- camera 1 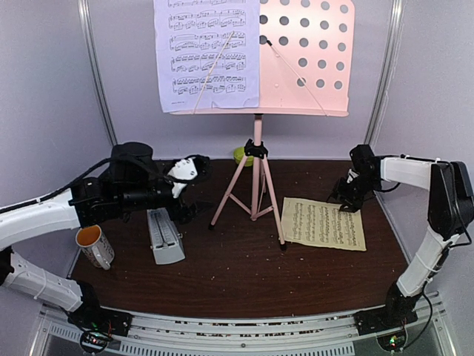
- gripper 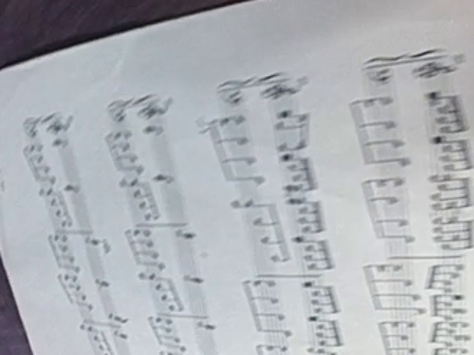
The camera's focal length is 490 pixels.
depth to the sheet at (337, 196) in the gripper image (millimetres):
149
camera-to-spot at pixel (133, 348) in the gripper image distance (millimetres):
206
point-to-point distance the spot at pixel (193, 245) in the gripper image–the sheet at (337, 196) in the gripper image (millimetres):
57
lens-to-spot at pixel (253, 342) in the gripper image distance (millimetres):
178
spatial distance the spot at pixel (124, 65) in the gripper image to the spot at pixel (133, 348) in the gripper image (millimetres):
123
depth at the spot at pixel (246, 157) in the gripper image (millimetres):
157
